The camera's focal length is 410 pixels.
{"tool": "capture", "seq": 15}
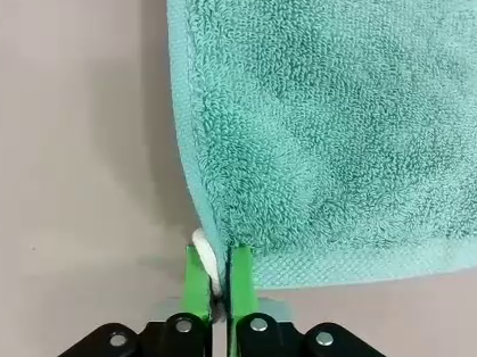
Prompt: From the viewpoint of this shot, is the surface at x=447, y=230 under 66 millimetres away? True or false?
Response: false

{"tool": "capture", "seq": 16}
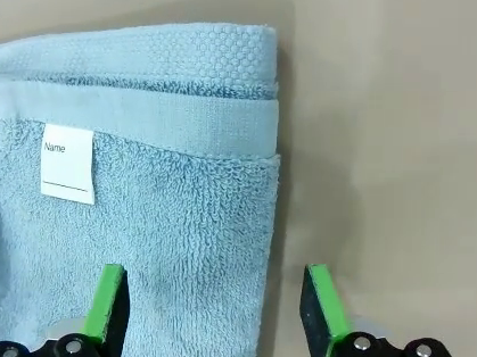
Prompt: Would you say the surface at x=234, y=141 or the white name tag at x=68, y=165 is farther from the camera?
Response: the white name tag at x=68, y=165

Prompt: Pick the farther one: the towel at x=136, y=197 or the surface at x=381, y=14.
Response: the towel at x=136, y=197

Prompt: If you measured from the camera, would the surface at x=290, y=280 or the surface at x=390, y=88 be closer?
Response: the surface at x=390, y=88

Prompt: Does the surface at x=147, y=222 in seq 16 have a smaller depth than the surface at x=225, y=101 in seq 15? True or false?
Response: false

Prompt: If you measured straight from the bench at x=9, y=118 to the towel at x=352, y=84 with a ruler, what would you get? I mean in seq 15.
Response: approx. 118 millimetres

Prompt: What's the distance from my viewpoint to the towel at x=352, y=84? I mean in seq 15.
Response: approx. 133 millimetres

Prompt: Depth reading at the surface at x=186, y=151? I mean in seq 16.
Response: approx. 138 millimetres

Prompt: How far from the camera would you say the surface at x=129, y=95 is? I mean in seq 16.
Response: approx. 140 millimetres

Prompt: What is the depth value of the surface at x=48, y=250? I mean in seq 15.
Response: approx. 146 millimetres

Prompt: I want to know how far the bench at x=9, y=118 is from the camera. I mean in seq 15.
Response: approx. 125 millimetres

